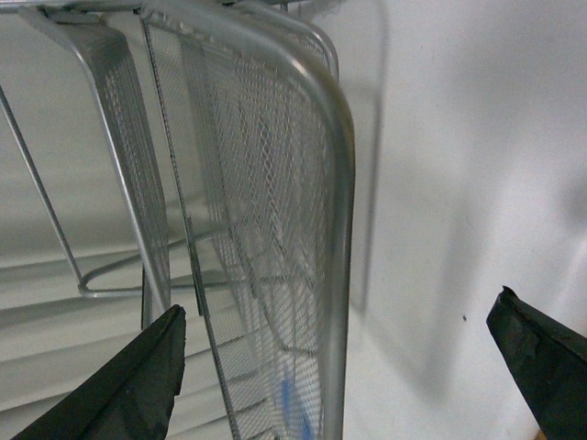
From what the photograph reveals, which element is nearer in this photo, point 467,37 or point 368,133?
point 467,37

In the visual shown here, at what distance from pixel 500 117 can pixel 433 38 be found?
0.057m

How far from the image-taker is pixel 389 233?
0.826 ft

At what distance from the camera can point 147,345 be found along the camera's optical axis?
81mm

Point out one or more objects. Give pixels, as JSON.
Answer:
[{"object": "mesh tray", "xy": [342, 183]}]

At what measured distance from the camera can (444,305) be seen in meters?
0.210

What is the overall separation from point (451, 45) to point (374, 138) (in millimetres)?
85

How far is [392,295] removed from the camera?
0.265 meters

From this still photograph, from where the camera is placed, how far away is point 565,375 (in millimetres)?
76

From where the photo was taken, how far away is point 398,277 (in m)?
0.252

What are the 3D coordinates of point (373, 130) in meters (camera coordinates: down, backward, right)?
(-0.063, -0.246, 0.054)

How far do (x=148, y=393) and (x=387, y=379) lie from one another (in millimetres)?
261

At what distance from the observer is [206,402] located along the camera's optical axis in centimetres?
72.3

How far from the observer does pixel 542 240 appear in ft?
0.469

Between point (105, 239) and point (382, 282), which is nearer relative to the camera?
point (382, 282)

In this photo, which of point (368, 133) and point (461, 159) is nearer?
point (461, 159)

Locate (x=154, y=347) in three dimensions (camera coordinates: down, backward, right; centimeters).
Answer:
(2.7, -8.1, -3.1)

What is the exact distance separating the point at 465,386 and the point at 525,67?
0.167m
